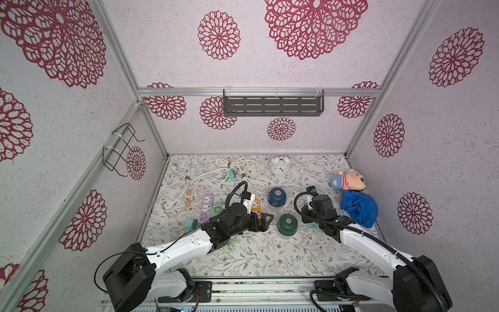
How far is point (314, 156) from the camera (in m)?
1.24
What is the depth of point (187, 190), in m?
1.04
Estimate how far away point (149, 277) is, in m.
0.41
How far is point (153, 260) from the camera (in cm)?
44.5
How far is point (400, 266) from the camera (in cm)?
43.8
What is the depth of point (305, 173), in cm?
114.9
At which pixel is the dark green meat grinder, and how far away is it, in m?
(286, 226), 0.820 m
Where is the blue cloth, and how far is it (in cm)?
(361, 206), 94.2 cm
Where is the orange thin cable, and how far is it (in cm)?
(193, 194), 104.6 cm
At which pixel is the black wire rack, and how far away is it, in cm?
(119, 153), 78.3 cm
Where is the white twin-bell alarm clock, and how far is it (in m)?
(280, 167), 1.084 m
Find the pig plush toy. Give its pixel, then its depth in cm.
(352, 179), 101.1 cm
